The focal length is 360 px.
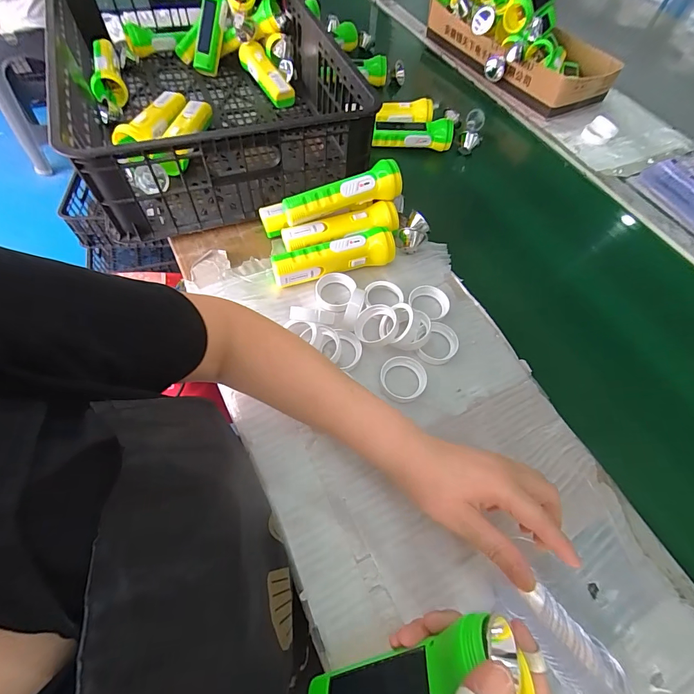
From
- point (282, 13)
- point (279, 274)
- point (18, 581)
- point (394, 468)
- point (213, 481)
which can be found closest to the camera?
point (18, 581)

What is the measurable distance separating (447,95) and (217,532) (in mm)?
926

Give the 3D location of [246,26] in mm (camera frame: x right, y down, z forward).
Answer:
(-167, -531, 600)

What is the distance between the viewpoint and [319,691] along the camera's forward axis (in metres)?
0.267

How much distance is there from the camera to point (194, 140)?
1.302 feet

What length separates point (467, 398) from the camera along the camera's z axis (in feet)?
1.354

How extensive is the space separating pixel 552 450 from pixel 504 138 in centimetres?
63.9

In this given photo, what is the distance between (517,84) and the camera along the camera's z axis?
63.8 cm

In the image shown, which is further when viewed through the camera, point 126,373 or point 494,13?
point 494,13

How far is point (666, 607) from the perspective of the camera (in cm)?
31.8

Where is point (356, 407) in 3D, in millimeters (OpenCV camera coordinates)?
(8, 51, 307)

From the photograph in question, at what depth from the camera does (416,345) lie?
425mm

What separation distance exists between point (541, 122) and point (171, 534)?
80.3 cm

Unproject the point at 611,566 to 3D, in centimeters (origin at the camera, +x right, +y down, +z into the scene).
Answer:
(24.5, 20.3, 33.5)

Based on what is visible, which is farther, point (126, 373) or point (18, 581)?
point (126, 373)

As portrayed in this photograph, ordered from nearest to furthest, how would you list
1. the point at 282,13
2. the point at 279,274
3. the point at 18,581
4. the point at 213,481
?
1. the point at 18,581
2. the point at 213,481
3. the point at 279,274
4. the point at 282,13

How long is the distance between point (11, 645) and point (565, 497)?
415mm

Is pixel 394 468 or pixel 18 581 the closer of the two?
pixel 18 581

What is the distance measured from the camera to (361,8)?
827 millimetres

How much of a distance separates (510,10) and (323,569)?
2.796 feet

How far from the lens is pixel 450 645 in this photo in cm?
21.8

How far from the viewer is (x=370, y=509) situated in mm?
352

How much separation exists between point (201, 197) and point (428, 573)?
0.552 m
